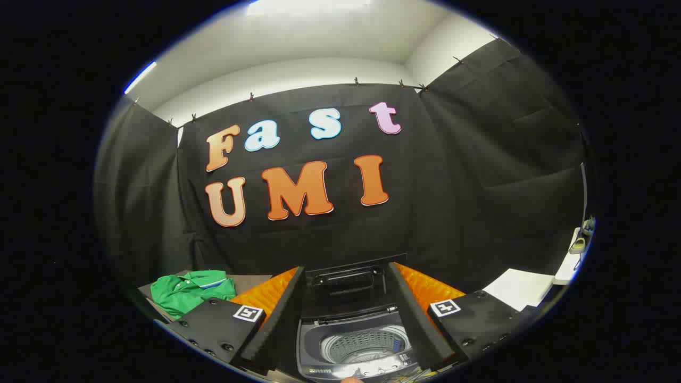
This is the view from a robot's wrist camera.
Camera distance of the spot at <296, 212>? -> 37.1 inches.
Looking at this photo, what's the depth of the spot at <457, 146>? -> 37.8 inches.
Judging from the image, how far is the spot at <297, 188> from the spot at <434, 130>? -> 42.9 inches.
